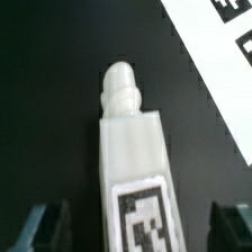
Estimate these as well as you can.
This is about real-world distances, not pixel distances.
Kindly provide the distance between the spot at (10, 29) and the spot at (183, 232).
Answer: 149mm
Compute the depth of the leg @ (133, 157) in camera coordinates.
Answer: 82mm
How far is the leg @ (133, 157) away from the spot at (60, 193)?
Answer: 49mm
